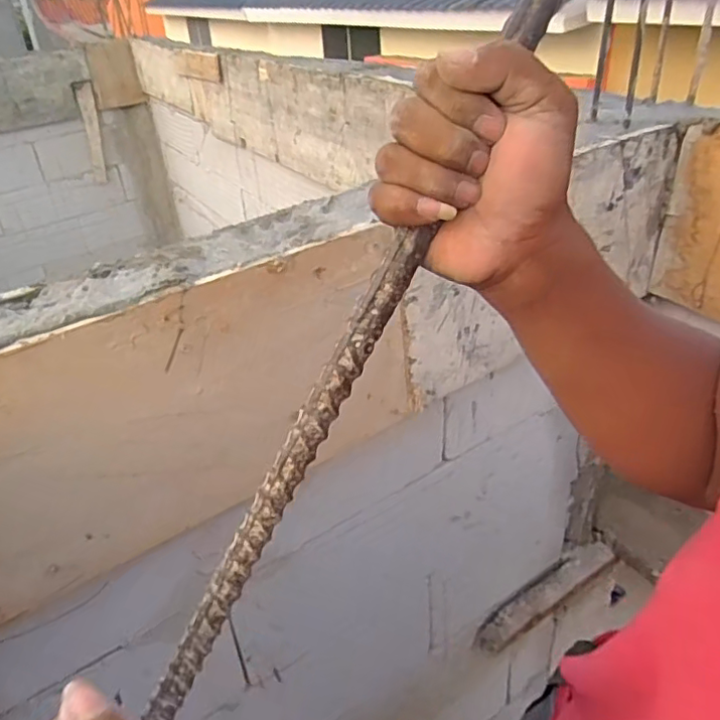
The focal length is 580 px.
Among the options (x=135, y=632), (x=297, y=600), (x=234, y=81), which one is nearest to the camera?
(x=135, y=632)

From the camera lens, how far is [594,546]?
1209 millimetres

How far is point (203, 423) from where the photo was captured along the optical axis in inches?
21.08

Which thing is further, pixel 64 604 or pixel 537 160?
pixel 64 604

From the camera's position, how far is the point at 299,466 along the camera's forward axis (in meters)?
0.302

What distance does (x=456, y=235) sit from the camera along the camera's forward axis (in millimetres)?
267

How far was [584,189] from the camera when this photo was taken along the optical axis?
2.254 ft

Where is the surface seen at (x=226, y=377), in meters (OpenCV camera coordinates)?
(-0.121, 0.014, 0.527)

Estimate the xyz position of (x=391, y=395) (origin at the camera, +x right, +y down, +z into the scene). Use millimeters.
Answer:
(33, 36, 657)

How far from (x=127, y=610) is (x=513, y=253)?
56.1cm

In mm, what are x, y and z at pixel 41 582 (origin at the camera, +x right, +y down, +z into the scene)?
(-275, 190, 513)

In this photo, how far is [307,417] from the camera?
0.296 m

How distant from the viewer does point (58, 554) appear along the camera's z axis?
0.511 m

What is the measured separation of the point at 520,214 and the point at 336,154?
1.300 meters

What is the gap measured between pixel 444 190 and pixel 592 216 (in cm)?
54.0

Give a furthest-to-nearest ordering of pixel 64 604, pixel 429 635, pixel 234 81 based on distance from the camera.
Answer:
pixel 234 81, pixel 429 635, pixel 64 604

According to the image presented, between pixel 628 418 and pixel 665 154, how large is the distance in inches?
22.02

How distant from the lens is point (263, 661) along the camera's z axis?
0.796m

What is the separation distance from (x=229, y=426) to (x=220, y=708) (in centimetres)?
44.6

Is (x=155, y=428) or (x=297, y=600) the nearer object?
(x=155, y=428)

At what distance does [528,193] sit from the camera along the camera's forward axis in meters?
0.251

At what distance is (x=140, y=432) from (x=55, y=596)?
0.169 m

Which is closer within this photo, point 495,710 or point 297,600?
point 297,600
